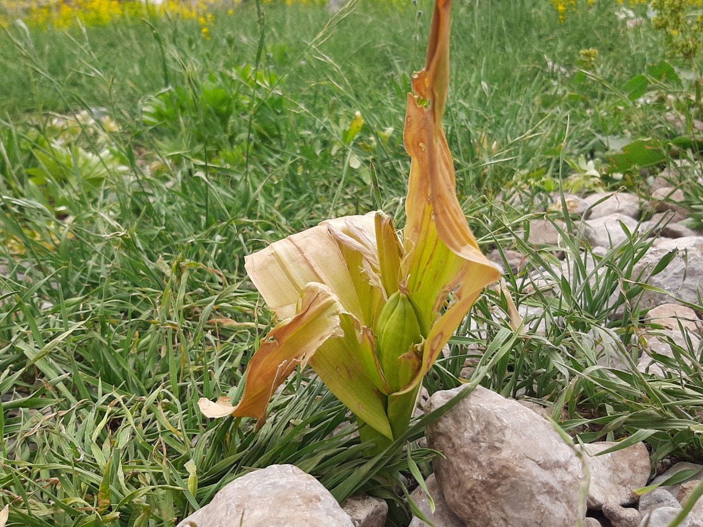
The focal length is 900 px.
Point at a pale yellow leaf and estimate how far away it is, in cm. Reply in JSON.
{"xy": [301, 270], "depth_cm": 49.1}
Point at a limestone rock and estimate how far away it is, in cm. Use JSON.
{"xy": [615, 473], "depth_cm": 47.5}
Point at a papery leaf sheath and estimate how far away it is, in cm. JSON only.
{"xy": [286, 350], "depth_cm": 44.0}
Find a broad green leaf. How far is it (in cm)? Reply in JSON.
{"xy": [637, 156], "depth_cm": 87.1}
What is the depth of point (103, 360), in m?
0.600
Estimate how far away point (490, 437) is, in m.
0.443
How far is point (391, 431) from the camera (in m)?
0.470
